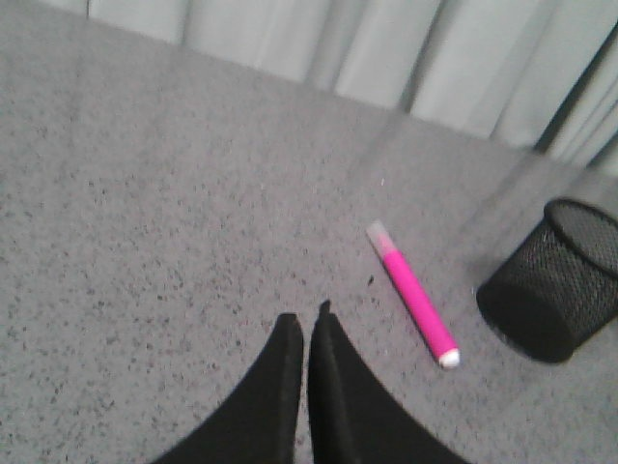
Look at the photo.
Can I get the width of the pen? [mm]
17 mm
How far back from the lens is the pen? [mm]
340 mm
